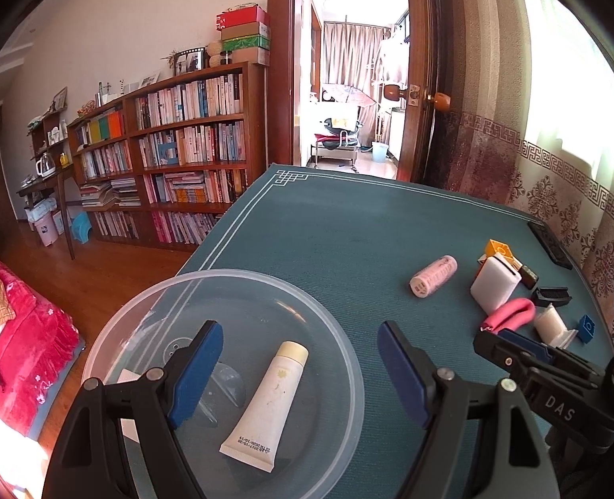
What is the distance between the camera and the table at pixel (344, 230)? Reply in plain English.
The scene depth at the table at pixel (344, 230) is 34.9 cm.
How far away from the viewer does the bookshelf at pixel (176, 154) sit? Reply in plain English.
Seen from the camera, the bookshelf at pixel (176, 154) lies at a depth of 115.6 cm.
Between the cream tube at pixel (270, 401) and the point at (429, 133), which is at greater depth? Reply in plain English.
Between the cream tube at pixel (270, 401) and the point at (429, 133), the one lying at greater depth is the point at (429, 133).
At what distance from the camera does the point at (120, 203) appear? Reply in plain English.
The range from the camera to the point at (120, 203) is 134.7 cm.
